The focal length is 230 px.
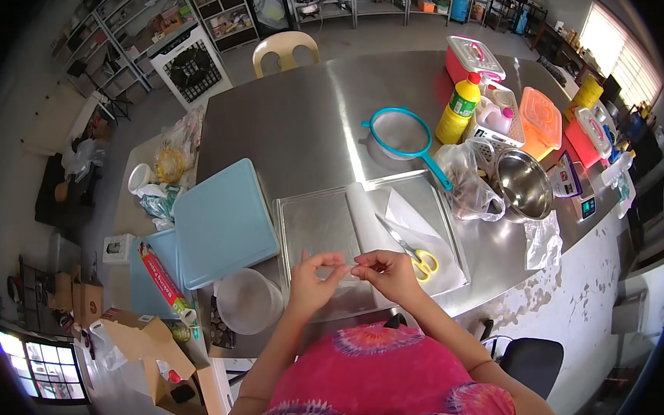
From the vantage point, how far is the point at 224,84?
1417mm

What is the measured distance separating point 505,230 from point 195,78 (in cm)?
198.8

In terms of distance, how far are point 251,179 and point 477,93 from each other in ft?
2.065

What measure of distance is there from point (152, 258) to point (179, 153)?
39.6 cm

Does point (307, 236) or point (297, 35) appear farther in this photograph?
point (297, 35)

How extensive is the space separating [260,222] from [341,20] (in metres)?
2.778

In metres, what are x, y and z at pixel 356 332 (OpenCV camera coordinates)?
(0.038, 0.196, 0.325)

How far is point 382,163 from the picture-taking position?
0.687m

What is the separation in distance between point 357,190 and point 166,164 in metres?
0.711

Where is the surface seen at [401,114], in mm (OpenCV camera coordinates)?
(205, -270, 619)

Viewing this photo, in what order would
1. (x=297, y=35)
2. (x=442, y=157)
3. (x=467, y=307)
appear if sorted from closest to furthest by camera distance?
(x=467, y=307), (x=442, y=157), (x=297, y=35)

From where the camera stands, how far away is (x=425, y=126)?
60.0cm

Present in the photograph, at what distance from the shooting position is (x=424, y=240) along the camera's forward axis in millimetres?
534

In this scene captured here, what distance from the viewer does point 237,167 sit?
602 mm

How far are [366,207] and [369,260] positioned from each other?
0.724 ft

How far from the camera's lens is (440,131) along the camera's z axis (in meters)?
0.614

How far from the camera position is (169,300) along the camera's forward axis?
498 millimetres

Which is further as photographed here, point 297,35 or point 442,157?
point 297,35

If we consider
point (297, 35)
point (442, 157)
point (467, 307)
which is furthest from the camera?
point (297, 35)

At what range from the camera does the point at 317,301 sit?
0.323 meters

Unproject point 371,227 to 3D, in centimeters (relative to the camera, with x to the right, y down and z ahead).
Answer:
(9.3, 4.6, 53.6)

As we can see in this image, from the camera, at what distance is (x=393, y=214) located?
552mm

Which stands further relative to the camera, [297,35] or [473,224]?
[297,35]
